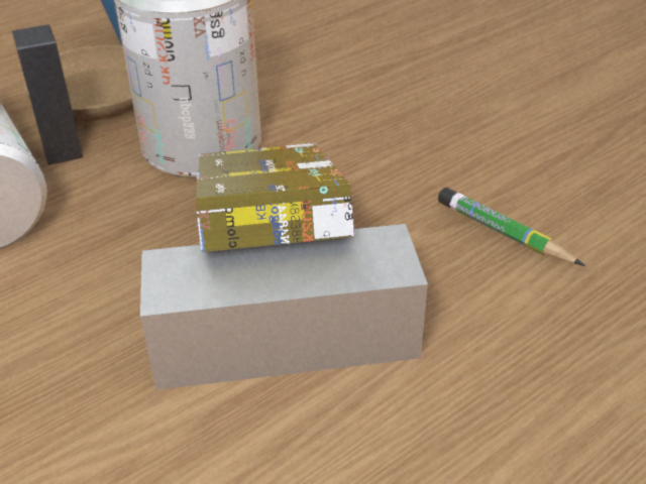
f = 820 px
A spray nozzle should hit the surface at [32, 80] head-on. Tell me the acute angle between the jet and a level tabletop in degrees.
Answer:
0 degrees.
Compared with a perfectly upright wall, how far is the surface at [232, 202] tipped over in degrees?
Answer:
24 degrees.
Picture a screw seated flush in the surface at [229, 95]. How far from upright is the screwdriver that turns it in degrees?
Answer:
90 degrees.
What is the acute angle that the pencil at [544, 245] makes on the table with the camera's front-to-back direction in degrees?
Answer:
46 degrees.
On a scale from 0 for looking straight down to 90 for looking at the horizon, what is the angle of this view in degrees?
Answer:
50 degrees.
